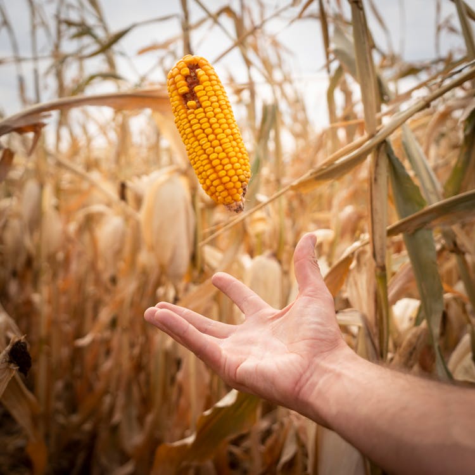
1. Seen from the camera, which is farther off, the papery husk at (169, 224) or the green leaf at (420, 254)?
papery husk
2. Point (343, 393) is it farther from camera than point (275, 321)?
no
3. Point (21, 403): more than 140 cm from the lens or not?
no
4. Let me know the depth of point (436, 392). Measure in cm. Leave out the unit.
68.8
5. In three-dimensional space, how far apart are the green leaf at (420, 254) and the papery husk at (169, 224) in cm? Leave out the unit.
53.1
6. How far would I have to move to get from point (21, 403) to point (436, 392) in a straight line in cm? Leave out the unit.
69.7
